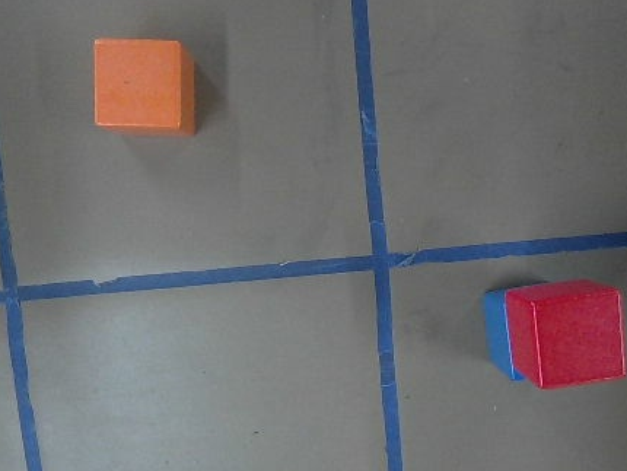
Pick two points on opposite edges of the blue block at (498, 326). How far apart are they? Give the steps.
Real size ≈ 5.5 cm
Endpoints: (492, 291), (508, 376)
Size in the image = √((508 - 492)² + (376 - 291)²) = 86 px
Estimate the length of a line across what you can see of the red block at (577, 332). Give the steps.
Real size ≈ 6.1 cm
Endpoints: (511, 339), (623, 328)
Size in the image = √((623 - 511)² + (339 - 328)²) = 113 px
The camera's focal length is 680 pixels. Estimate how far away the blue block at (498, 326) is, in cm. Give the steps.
Distance = focal length · real size / size in the image = 680 · 5.5 / 86 = 43.5 cm
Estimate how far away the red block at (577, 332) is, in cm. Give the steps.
Distance = focal length · real size / size in the image = 680 · 6.1 / 113 = 36.7 cm
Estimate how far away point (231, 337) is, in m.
0.455
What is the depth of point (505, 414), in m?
0.466
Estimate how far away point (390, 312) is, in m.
0.455
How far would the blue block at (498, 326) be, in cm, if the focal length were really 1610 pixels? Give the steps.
Distance = focal length · real size / size in the image = 1610 · 5.5 / 86 = 103.0 cm
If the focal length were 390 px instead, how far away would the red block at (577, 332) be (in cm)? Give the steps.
Distance = focal length · real size / size in the image = 390 · 6.1 / 113 = 21.1 cm
